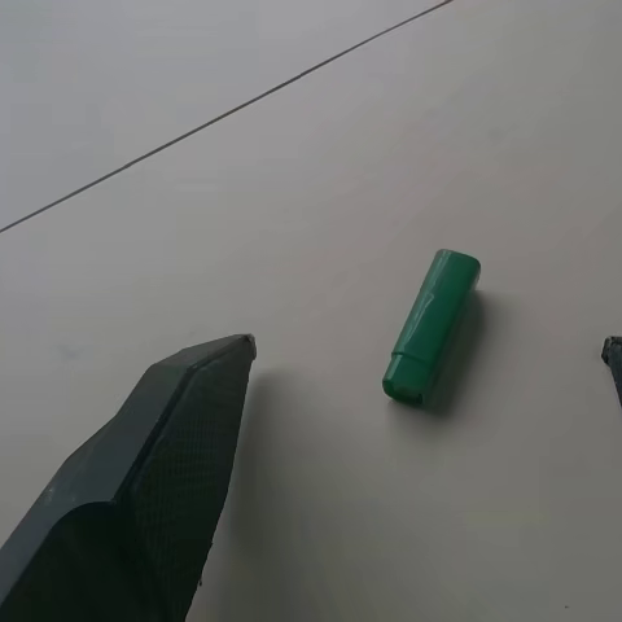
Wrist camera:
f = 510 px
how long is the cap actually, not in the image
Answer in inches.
1.3 inches.
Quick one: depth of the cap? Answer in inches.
3.9 inches.
